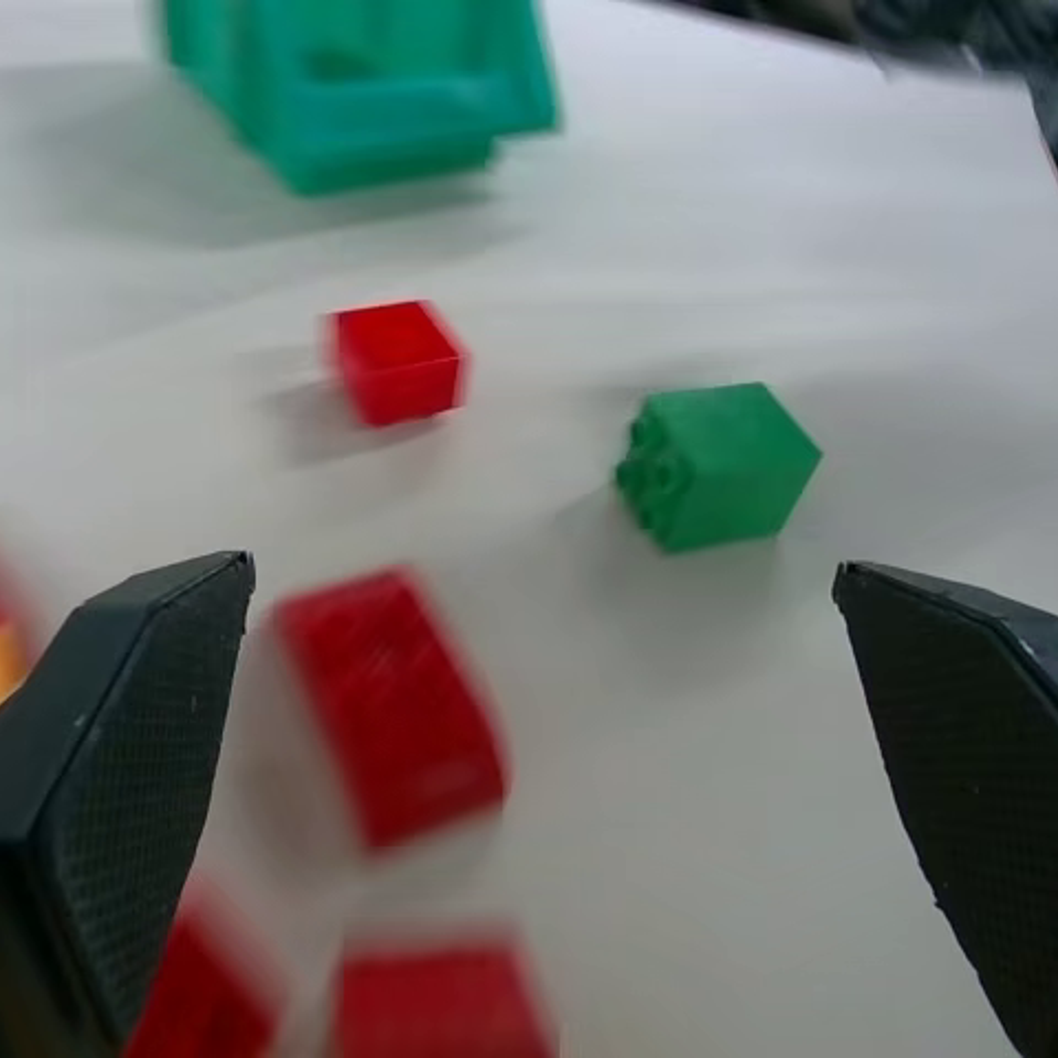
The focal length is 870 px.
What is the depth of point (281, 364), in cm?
26.9
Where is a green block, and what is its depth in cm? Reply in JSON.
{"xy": [717, 463], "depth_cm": 21.6}
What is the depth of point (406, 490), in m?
0.237
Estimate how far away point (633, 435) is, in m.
0.239
